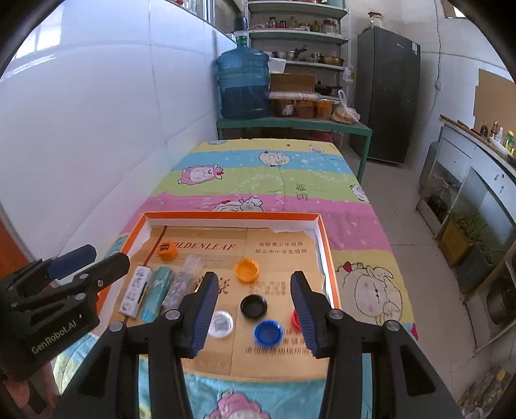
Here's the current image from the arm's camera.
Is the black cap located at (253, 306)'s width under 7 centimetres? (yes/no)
yes

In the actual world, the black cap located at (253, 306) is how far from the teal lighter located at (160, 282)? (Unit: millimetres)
125

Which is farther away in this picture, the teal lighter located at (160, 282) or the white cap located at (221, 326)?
teal lighter

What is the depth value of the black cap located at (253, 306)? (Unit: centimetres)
21.1

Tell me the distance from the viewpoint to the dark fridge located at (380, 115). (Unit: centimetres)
142.8

